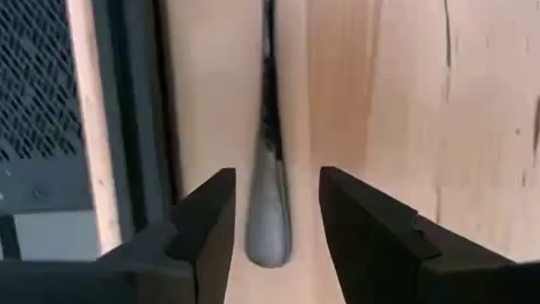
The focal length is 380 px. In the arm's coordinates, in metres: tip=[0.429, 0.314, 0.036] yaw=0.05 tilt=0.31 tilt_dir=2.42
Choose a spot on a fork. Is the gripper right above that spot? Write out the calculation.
Fork: pixel (268, 222)
Where the gripper would land: (293, 161)
Error right in the picture ~ -0.009 m
Error up in the picture ~ -0.026 m
Picture right, in the arm's axes = (cos(yaw), sin(yaw)) = (cos(0.05), sin(0.05)) = (0.999, 0.050)
Picture up, in the arm's axes = (-sin(yaw), cos(yaw)) = (-0.050, 0.999)
Move = error right * picture right + error up * picture up = -0.009 * (0.999, 0.050) + (-0.026) * (-0.050, 0.999) = (-0.008, -0.026) m
New position = tip + move = (0.429, 0.314) + (-0.008, -0.026) = (0.421, 0.288) m
Length of the move = sqrt((-0.008)**2 + (-0.026)**2) = 0.027 m
Lined up (within 0.02 m)? 0.027 >= 0.02, so no
